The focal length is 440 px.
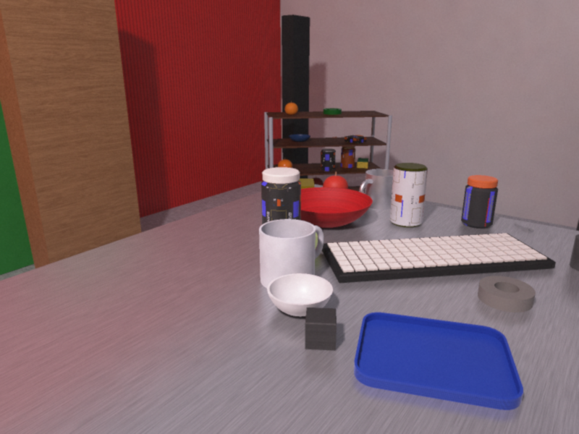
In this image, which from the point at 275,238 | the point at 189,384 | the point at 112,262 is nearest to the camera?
the point at 189,384

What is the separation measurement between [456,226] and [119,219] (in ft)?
5.43

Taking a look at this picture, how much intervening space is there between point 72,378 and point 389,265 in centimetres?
45.7

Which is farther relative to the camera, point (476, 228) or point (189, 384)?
point (476, 228)

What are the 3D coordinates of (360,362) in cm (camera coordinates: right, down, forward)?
(7.8, 16.0, 48.9)

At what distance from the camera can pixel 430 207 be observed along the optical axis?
103.2 centimetres

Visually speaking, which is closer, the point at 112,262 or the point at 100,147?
the point at 112,262

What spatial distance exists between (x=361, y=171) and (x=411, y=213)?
1443 millimetres

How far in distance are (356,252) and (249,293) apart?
202 mm

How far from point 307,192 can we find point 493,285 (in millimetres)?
480

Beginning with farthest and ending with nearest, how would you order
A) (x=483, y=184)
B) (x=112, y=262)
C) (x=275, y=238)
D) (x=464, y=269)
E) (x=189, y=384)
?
(x=483, y=184)
(x=112, y=262)
(x=464, y=269)
(x=275, y=238)
(x=189, y=384)

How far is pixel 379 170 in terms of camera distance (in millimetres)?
1058

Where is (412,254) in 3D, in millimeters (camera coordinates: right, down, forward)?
(203, 62, 733)

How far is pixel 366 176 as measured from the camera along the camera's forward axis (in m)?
1.02

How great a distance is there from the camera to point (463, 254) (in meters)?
0.73

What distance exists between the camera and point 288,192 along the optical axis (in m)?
0.72

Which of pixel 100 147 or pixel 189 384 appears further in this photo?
pixel 100 147

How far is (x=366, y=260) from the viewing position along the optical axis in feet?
2.33

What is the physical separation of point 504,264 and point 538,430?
344mm

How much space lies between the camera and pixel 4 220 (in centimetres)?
211.4

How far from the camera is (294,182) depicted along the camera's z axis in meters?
0.73

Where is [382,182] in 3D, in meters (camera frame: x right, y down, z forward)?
(0.209, -0.077, 0.994)

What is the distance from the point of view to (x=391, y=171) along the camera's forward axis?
1.04 metres
